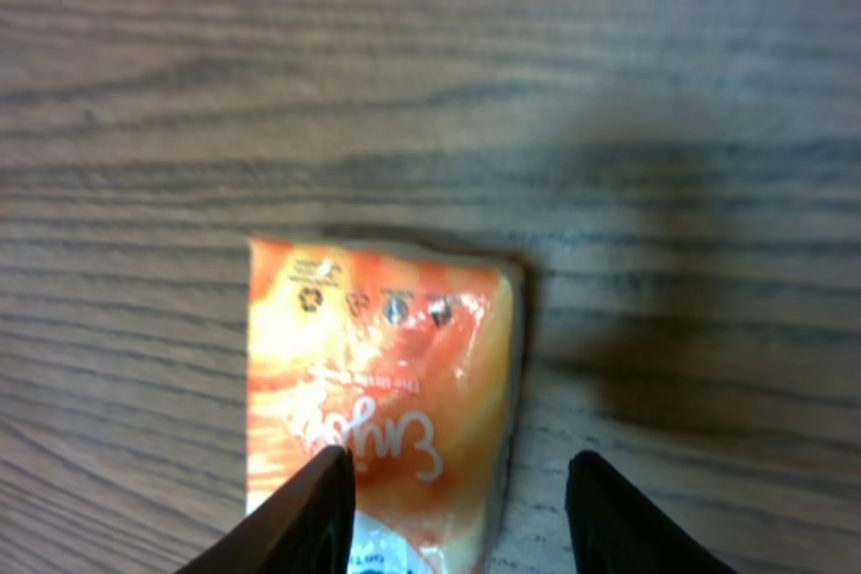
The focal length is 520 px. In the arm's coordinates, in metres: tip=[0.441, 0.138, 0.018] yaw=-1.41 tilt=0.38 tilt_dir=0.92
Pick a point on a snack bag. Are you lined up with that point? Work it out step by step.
Snack bag: at (383, 340)
Spot straight below the gripper: (464, 474)
Gap right in the image ≈ -0.015 m
Gap up in the image ≈ 0.025 m
Image right, in the arm's axes = (cos(yaw), sin(yaw)) = (cos(-1.41), sin(-1.41)) = (0.160, -0.987)
Image up, in the arm's axes = (-sin(yaw), cos(yaw)) = (0.987, 0.160)
Move = gap right × image right + gap up × image up = -0.015 × (0.160, -0.987) + 0.025 × (0.987, 0.160) = (0.022, 0.019) m
New position = tip + move = (0.441, 0.138) + (0.022, 0.019) = (0.463, 0.157) m
Distance to move = √(0.022² + 0.019²) = 0.029 m
Lined up (within 0.02 m)? 0.029 ≥ 0.02, so no
